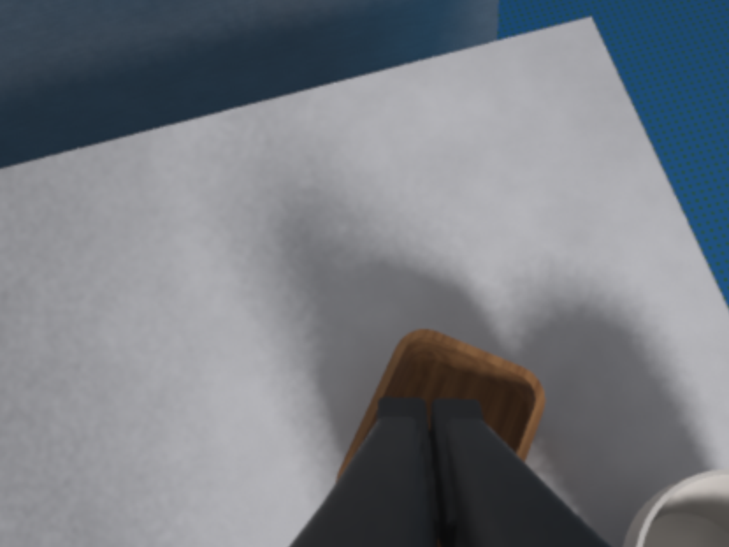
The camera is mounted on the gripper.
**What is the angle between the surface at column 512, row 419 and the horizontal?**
Approximately 0°

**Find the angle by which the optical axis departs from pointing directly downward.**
Approximately 23°

